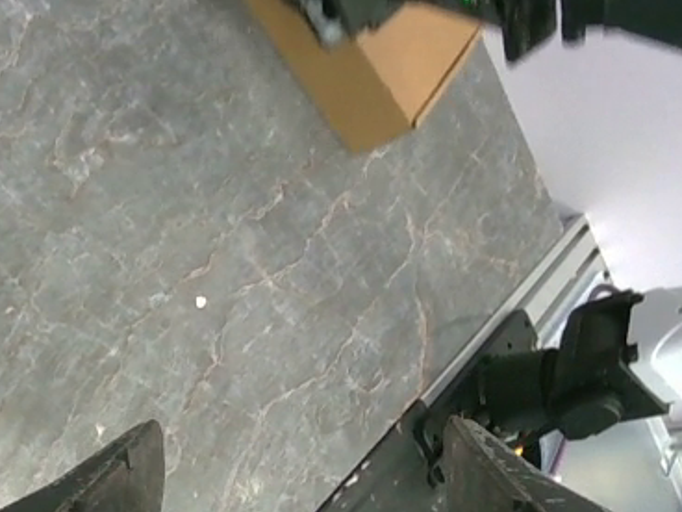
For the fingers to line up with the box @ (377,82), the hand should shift 1.9in to the right.
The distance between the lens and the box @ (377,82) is 19.1in.
